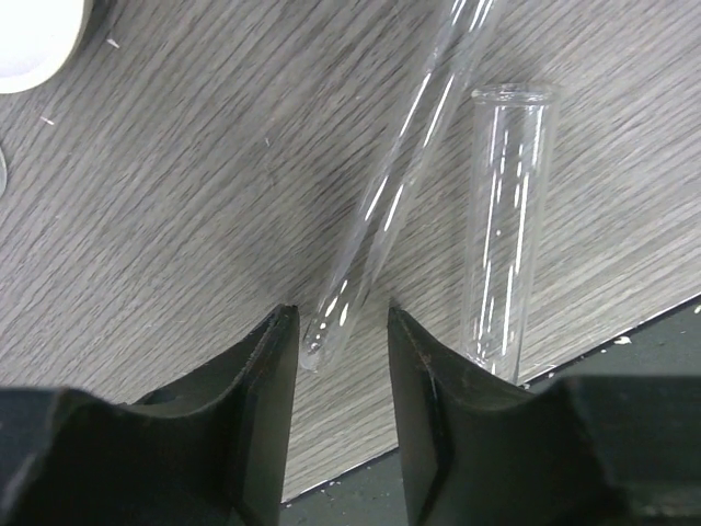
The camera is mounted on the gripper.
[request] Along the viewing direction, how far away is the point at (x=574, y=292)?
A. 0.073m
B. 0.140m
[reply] B
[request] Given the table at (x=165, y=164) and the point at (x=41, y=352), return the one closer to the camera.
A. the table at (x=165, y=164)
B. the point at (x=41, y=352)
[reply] A
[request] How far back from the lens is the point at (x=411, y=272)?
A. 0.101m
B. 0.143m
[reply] B
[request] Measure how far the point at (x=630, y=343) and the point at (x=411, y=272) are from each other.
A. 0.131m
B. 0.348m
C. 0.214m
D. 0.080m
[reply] D
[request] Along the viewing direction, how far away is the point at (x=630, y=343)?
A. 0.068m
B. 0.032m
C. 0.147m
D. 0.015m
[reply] C
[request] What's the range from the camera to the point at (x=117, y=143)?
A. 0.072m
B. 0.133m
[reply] B
